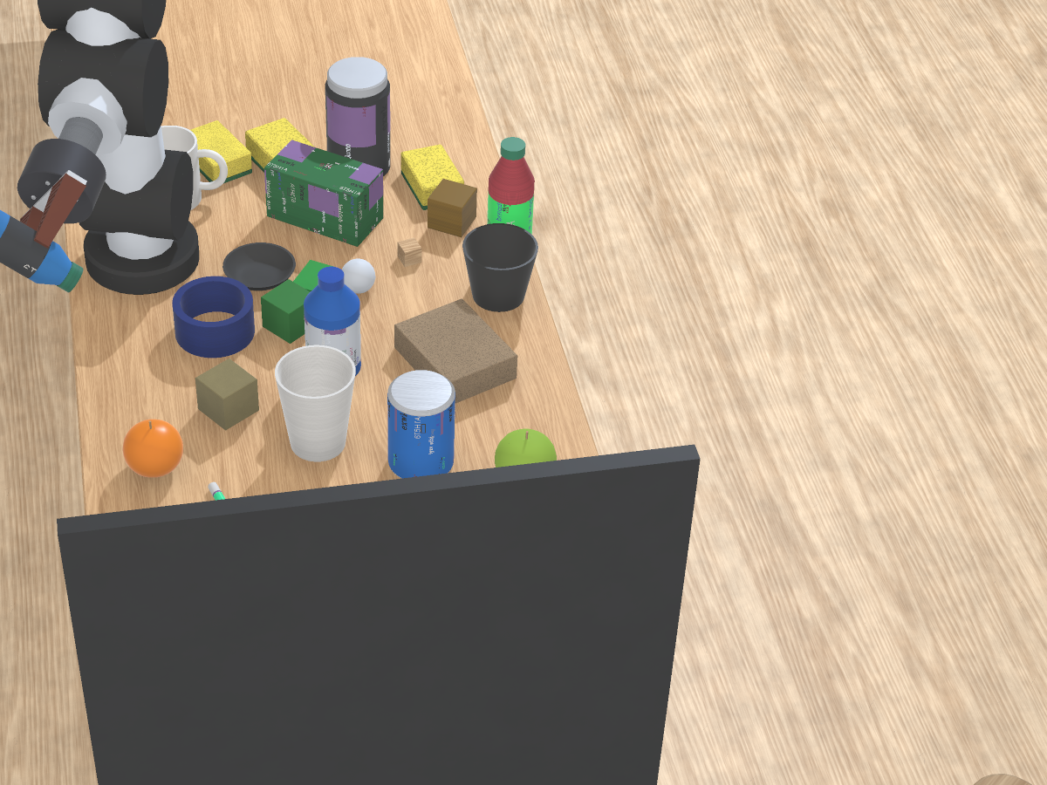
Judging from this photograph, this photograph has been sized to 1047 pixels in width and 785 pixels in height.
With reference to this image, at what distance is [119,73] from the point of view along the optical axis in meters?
2.223

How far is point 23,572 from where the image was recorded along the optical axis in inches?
121.37

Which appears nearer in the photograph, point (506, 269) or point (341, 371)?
point (341, 371)

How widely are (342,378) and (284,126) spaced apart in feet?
1.814

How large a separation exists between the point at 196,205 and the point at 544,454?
2.201ft

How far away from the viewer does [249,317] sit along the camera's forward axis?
2.449 m

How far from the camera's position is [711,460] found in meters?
3.319

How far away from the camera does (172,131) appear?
2650mm

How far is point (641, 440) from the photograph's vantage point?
334.8cm

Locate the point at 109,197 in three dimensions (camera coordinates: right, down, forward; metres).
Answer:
(-0.492, -0.232, 2.458)

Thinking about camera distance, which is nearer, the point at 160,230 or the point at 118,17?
the point at 118,17

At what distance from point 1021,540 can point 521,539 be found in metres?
1.460

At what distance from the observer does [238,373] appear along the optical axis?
2.358 meters

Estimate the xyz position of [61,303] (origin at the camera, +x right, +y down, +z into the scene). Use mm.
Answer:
(-791, -153, 3546)

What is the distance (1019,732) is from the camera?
2930 mm

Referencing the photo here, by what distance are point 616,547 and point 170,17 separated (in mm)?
1348

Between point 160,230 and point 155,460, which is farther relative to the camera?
point 160,230
